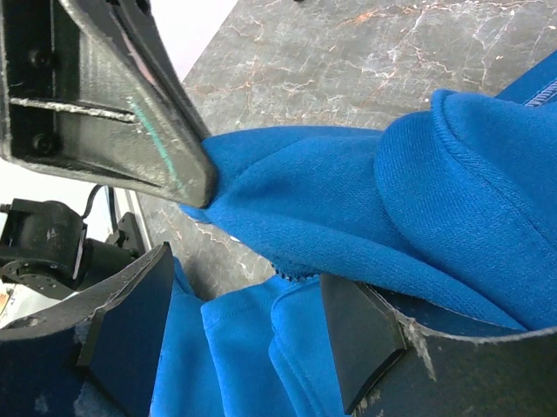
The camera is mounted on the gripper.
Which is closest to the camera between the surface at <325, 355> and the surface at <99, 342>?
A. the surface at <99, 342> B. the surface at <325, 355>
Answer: A. the surface at <99, 342>
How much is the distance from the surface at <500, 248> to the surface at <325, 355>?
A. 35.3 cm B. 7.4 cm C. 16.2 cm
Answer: C. 16.2 cm
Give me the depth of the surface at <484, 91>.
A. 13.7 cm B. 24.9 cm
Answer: B. 24.9 cm
